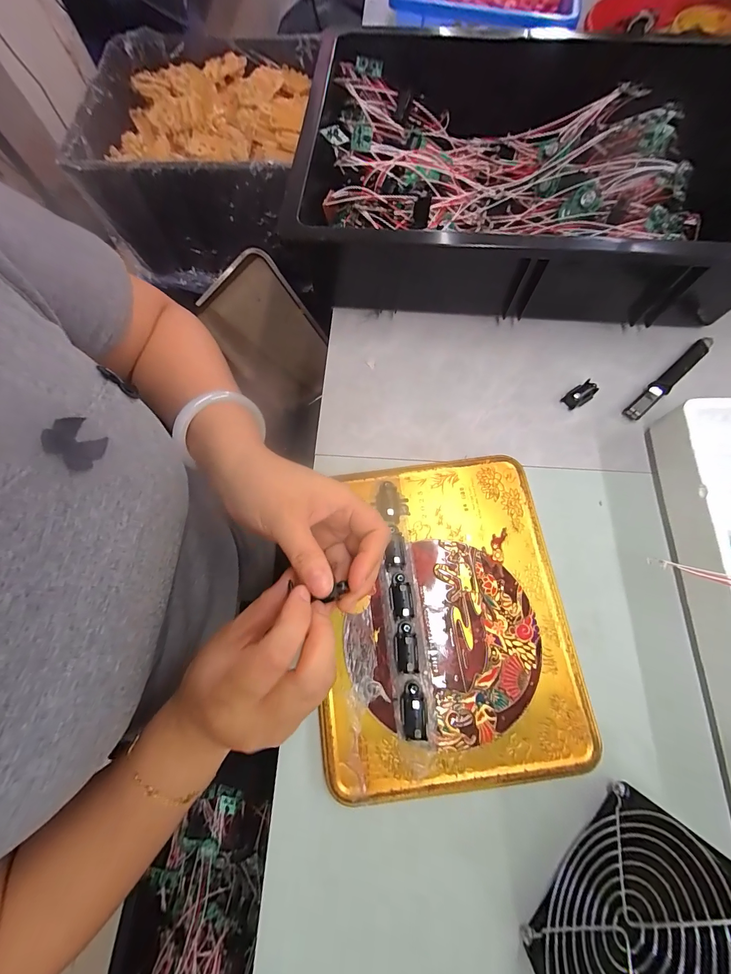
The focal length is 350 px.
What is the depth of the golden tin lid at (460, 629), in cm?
27.5
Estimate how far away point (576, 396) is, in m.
0.333
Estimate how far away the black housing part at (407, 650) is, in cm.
26.2
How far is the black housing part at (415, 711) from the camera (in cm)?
24.8
